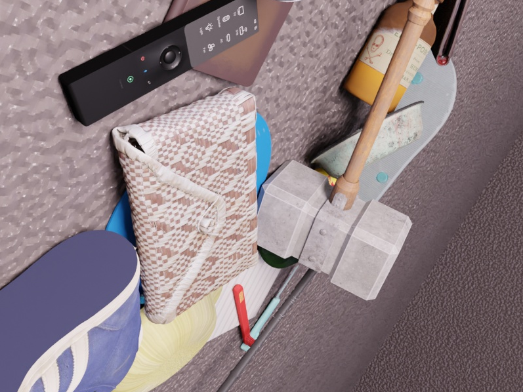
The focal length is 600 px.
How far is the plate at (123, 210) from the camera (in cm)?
57.9
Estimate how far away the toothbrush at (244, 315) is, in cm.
84.8
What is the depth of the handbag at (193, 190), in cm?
49.9
